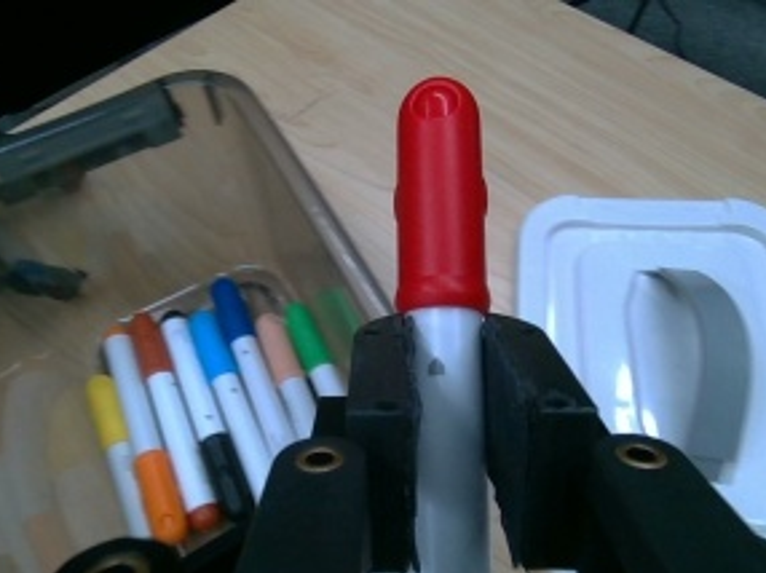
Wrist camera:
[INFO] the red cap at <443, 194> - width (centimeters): 1.9
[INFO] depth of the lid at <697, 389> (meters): 0.273
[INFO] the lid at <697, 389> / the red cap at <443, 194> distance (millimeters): 217
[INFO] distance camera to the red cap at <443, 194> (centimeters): 11.2
